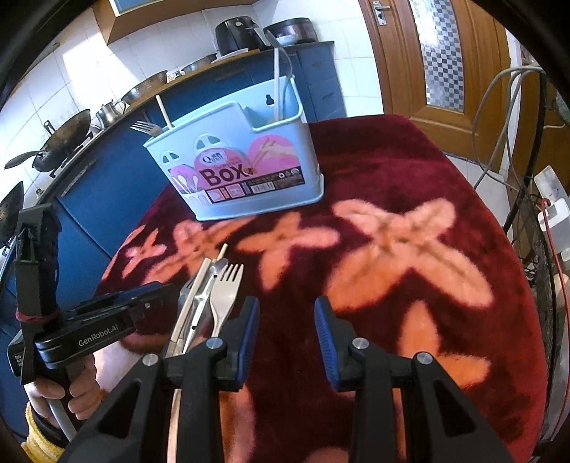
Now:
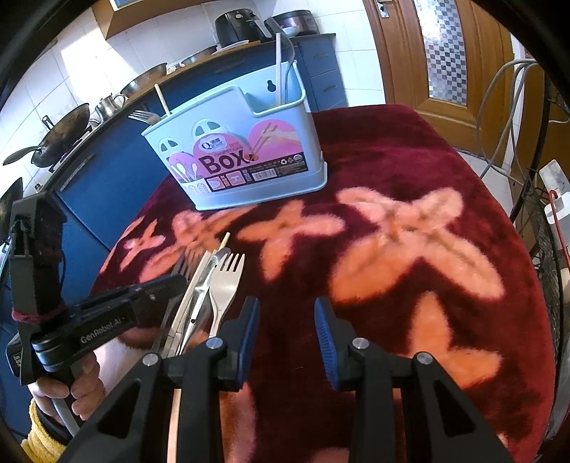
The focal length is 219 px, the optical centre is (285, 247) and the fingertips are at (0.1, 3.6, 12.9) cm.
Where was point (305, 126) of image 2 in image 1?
[302, 141]
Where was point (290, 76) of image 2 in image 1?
[288, 91]
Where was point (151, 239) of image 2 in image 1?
[152, 248]
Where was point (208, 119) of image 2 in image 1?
[209, 133]
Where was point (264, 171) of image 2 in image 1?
[263, 184]
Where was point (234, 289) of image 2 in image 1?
[233, 298]
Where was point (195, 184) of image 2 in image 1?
[196, 195]
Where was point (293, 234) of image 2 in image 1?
[290, 245]
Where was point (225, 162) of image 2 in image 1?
[225, 175]
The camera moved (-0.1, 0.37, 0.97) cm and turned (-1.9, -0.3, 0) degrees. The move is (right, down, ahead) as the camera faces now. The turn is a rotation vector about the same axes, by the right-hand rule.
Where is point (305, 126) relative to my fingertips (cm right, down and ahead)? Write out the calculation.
Same point in image 1: (302, 141)
Lens distortion: too large to triangulate
Depth by eye ≈ 18.7 cm
Right of the camera ≈ 1.9 cm
Down from the camera ≈ -11.6 cm
From the fingertips = (right, down, depth) - fingertips = (1.9, -11.6, 18.7) - (0.1, 3.6, 12.9) = (1.8, -15.2, 5.8) cm
Between the fingers? no
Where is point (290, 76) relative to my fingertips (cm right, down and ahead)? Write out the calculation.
Same point in image 1: (288, 91)
Lens distortion: too large to triangulate
Depth by eye ≈ 17.3 cm
Right of the camera ≈ 0.5 cm
Down from the camera ≈ -17.4 cm
From the fingertips = (right, down, depth) - fingertips = (0.5, -17.4, 17.3) - (0.1, 3.6, 12.9) = (0.4, -21.0, 4.4) cm
Between the fingers? no
